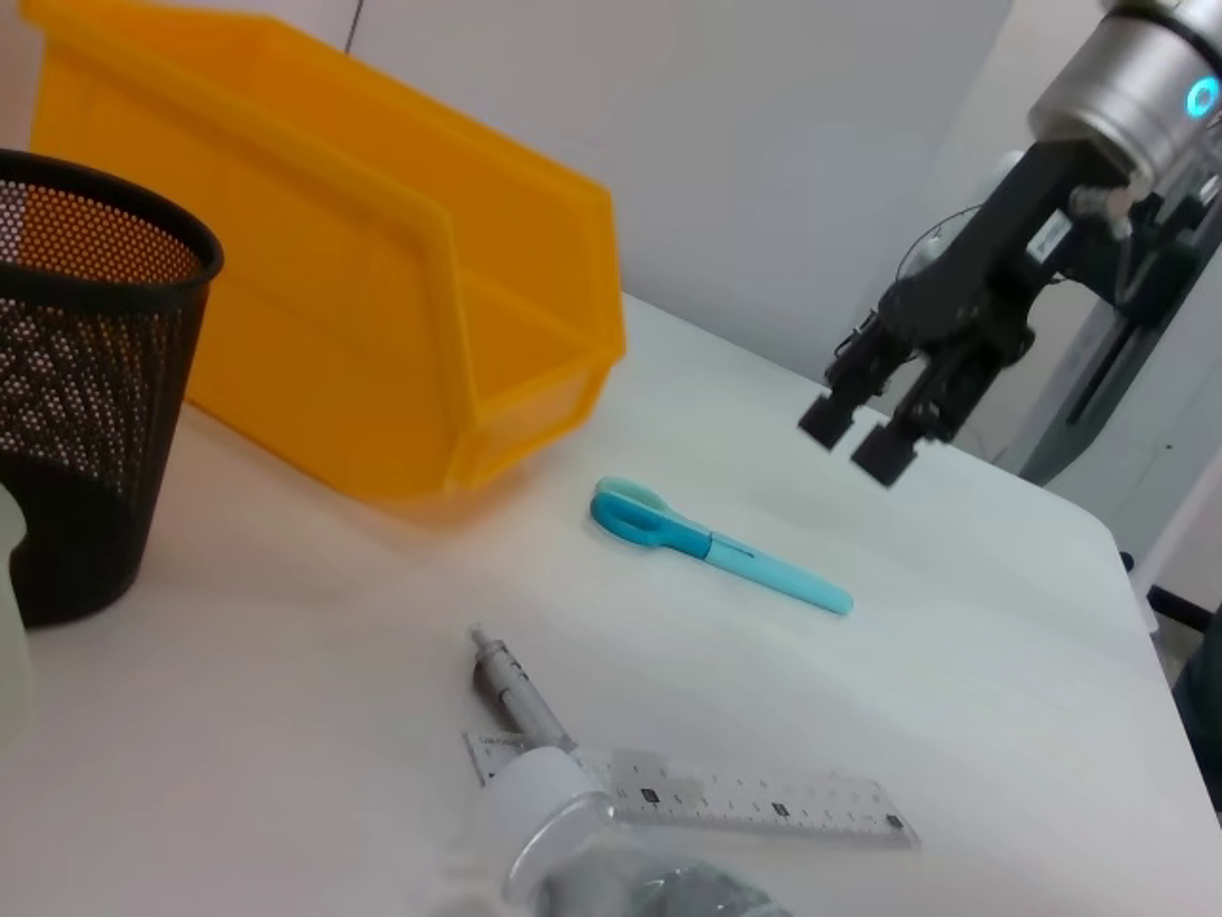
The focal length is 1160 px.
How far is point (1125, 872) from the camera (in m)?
0.412
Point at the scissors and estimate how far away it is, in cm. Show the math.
Location: (625, 507)
Edges: (594, 493), (832, 612)
Size in pixels = sqrt((832 - 594)^2 + (612 - 493)^2) = 266 px
Physical size: about 11.4 cm
Distance = focal length * physical size / size in pixels = 1160 * 11.4 / 266 = 49.7 cm
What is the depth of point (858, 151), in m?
0.775
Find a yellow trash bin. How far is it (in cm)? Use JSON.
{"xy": [413, 323], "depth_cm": 38.4}
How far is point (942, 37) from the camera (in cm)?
74.0
